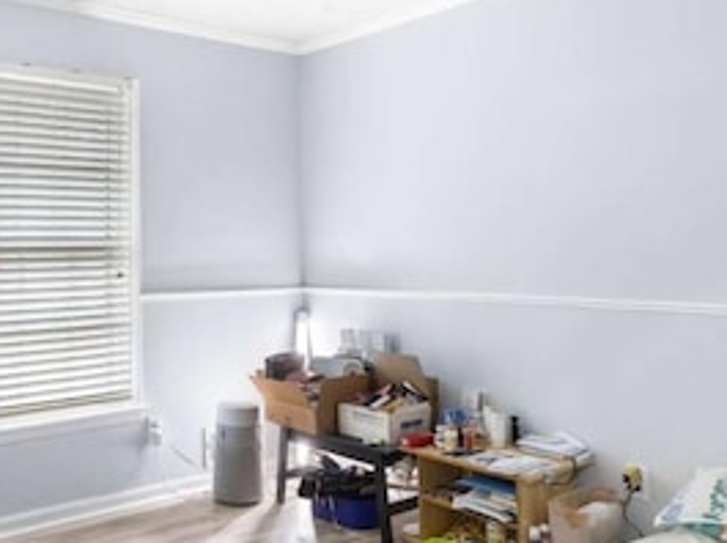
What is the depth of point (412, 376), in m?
3.758
